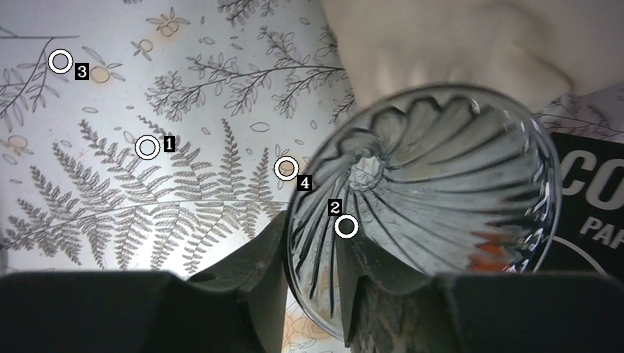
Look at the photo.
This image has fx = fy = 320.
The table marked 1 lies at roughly 172 mm from the camera.
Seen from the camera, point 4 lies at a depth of 188 mm.
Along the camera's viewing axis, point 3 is 154 mm out.
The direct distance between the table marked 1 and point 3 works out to 55 mm.
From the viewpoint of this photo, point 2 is 120 mm away.
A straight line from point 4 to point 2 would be 78 mm long.
